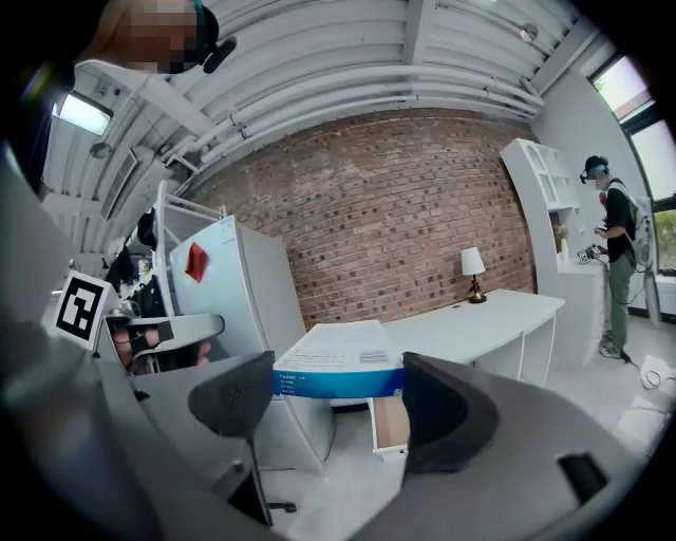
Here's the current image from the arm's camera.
Q1. The spot at pixel (482, 318) vs the spot at pixel (285, 262): is the first one nearer the camera?
A1. yes

Q2. The spot at pixel (285, 262) from the spot at pixel (482, 318), distance, in centimeters? Round it. Reply in plain English.
A2. Somewhere around 126 cm.

Q3. Please tell me the depth of the spot at pixel (248, 225) as seen from the camera. I need it in centimeters. Round it. Reply in plain English.
A3. About 121 cm from the camera.

Q4. camera to the spot at pixel (313, 190) distance pls
I need it in centimeters. Round it. Reply in plain English.
A4. 115 cm or so.

Q5. What's the distance to the spot at pixel (363, 232) from the camera position, in centimeters? Round it. Reply in plain English.
A5. Depth: 112 cm.

Q6. How long would a straight line from the spot at pixel (290, 254) to the spot at pixel (248, 225) be, in centimeters? Round it. Reply in plain English.
A6. They're about 47 cm apart.

